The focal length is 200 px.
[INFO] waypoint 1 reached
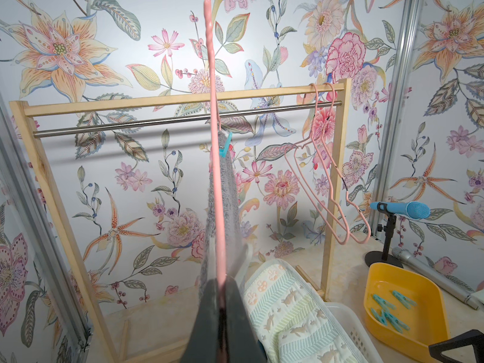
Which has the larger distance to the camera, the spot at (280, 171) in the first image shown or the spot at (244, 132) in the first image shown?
spot at (280, 171) in the first image shown

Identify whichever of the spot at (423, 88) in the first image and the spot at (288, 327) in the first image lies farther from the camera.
spot at (423, 88) in the first image

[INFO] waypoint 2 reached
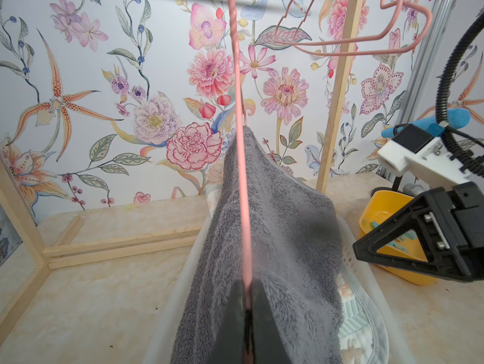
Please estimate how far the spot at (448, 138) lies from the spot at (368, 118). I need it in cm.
61

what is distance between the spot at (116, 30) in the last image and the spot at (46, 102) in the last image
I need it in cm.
22

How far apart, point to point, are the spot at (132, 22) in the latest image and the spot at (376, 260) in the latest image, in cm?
59

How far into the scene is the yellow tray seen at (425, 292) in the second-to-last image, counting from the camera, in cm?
66

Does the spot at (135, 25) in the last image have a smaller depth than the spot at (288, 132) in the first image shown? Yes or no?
yes

